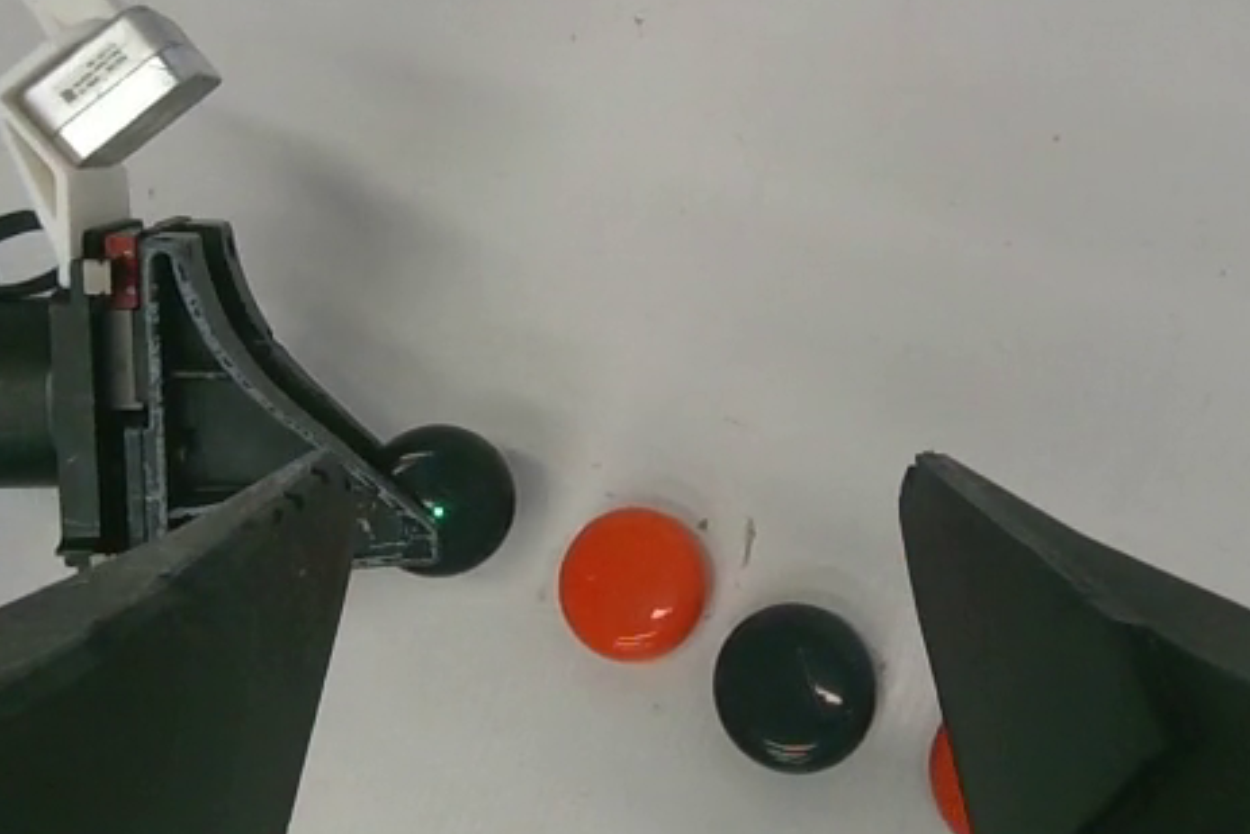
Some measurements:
Find the true width of the red disc at [630, 587].
A: 0.048 m B: 0.029 m
A
Find the true width of the black disc at [792, 681].
A: 0.104 m B: 0.048 m C: 0.022 m D: 0.010 m
B
Give the depth of the black disc at [792, 681] relative to the camera.
A: 0.617 m B: 0.309 m C: 0.077 m D: 0.154 m
B
Give me the range from the camera to the red disc at [630, 587].
A: 0.199 m B: 0.072 m C: 0.119 m D: 0.332 m
D
Based on this photo, what's the distance between the red disc at [630, 587] and the black disc at [792, 681]?
A: 0.106 m B: 0.058 m
B
